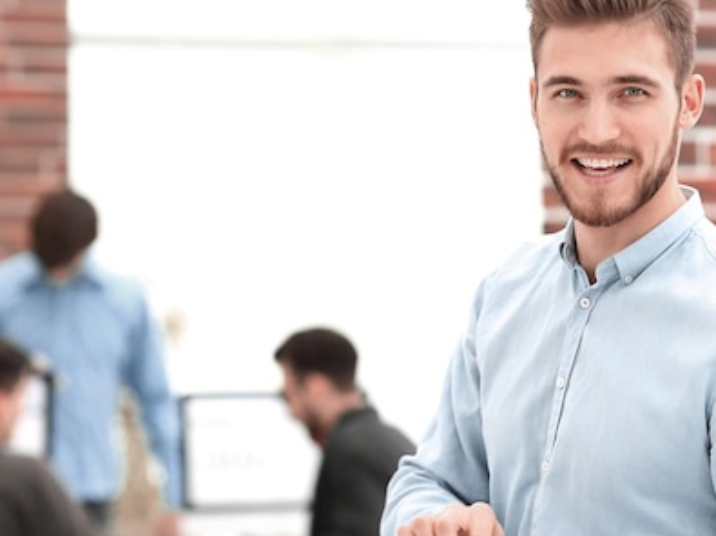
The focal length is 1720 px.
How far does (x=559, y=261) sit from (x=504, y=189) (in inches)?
210

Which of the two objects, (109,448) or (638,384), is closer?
(638,384)

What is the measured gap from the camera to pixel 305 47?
693 centimetres

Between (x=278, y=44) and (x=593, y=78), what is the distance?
5.32 m

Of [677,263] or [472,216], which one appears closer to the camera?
[677,263]

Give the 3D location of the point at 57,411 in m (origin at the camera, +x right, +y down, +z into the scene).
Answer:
(-0.81, 0.39, 4.63)

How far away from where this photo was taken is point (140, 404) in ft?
15.3

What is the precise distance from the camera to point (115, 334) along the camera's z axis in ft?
15.3

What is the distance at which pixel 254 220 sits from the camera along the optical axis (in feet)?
22.1

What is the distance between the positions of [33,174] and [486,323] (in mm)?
3657

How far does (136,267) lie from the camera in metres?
6.60

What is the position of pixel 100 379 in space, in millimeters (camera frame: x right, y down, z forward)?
(-693, 300, 4646)

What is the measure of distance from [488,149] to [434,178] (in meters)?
0.26

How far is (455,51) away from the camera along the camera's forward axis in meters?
7.07

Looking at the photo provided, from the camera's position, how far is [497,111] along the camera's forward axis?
7110 millimetres

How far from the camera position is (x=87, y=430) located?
4603mm

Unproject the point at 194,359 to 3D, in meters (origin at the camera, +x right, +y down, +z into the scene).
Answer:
(-0.63, 0.35, 6.62)

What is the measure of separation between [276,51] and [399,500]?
203 inches

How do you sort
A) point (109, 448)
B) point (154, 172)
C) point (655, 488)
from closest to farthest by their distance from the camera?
1. point (655, 488)
2. point (109, 448)
3. point (154, 172)

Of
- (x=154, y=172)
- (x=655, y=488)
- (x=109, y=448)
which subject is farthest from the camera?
(x=154, y=172)

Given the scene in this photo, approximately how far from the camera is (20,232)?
17.4ft

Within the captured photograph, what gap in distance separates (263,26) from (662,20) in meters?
5.28
